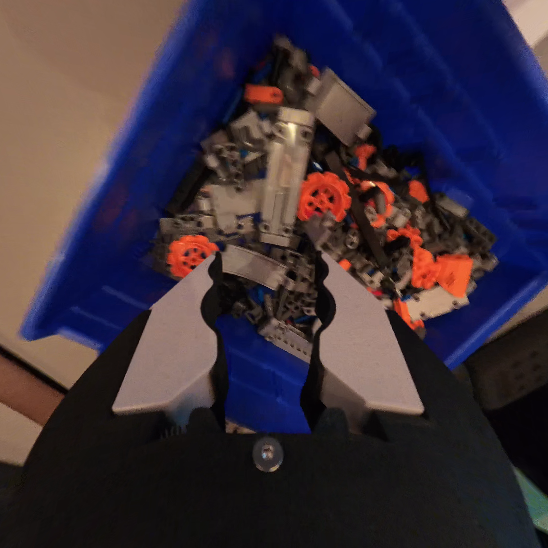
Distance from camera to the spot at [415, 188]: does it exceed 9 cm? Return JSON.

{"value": true}

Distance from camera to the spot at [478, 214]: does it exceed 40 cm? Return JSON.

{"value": false}

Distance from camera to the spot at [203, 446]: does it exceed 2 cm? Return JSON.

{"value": true}

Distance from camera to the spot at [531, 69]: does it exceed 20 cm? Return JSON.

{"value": false}

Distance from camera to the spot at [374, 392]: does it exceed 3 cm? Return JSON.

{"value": true}

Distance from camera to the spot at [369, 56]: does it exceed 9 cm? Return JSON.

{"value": true}

